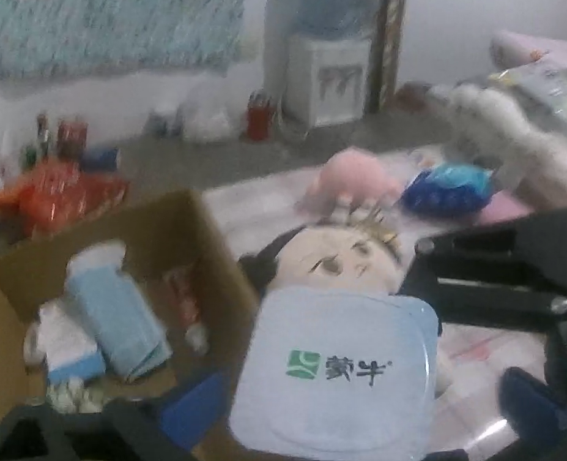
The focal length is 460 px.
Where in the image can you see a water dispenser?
(333,50)

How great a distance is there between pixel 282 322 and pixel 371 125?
187.9cm

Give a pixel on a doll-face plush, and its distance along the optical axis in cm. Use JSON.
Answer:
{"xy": [339, 258], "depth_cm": 44.1}

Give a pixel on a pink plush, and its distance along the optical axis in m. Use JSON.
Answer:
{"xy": [354, 179], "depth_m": 0.645}

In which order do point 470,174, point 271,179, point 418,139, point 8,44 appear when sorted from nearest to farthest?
point 470,174 < point 271,179 < point 8,44 < point 418,139

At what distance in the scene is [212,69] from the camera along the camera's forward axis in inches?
72.16

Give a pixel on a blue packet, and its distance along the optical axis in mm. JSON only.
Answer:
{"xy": [447, 191], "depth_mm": 621}

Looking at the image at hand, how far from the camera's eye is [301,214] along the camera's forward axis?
26.80 inches

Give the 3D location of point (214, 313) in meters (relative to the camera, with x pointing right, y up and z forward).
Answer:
(-0.077, -0.090, 0.497)

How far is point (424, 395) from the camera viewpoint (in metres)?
0.10

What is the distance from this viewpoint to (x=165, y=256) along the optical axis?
22.70 inches

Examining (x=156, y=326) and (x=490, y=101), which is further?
(x=490, y=101)

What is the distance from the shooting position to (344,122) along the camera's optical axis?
1.93 metres

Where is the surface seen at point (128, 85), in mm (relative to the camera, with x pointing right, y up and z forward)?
(-650, 591, 1740)

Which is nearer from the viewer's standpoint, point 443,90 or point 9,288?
point 9,288

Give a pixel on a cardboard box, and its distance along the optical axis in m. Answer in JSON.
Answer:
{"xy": [161, 228], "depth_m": 0.557}

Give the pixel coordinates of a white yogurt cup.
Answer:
(336,374)

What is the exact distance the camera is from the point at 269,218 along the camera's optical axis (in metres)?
0.68

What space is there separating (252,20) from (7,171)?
1128mm

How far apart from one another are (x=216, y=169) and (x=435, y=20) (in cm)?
127.8

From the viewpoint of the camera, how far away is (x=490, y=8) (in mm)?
1988

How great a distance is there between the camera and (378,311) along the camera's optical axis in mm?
120

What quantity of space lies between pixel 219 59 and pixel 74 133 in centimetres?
66.6
